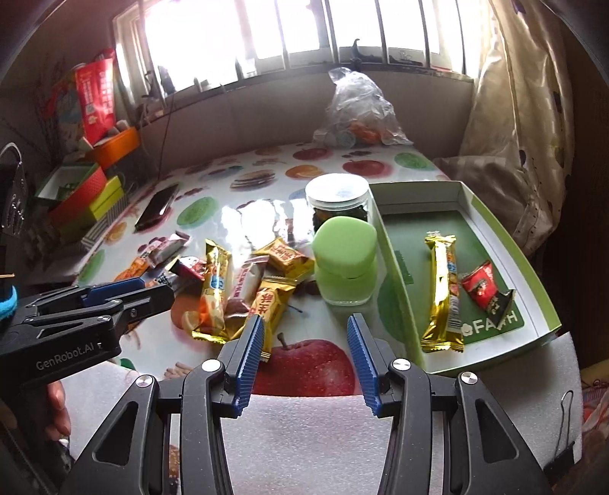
What depth would a depth sensor at the camera report for point (353, 270) in centimeters?

16.8

How far from the camera would you say point (481, 204) is in centimeters?

22.7

Need depth of point (186, 285) from the camera. Use centimeters.

25.6

What's the distance from my viewpoint to point (320, 396) in centimeters?

15.3

what is distance of point (121, 258) to the camera
Use centimeters.

33.0

